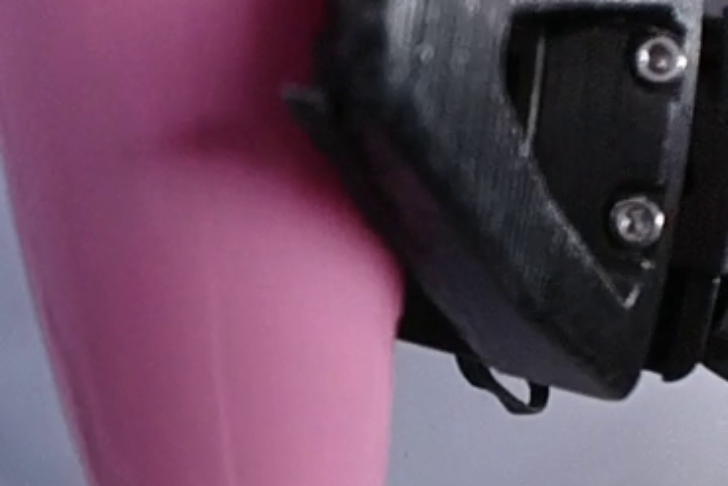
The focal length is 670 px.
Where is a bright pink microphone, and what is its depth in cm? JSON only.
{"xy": [214, 285], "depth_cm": 4.6}
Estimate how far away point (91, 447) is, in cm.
5.8
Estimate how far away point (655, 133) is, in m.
0.073
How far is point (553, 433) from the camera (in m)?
0.498
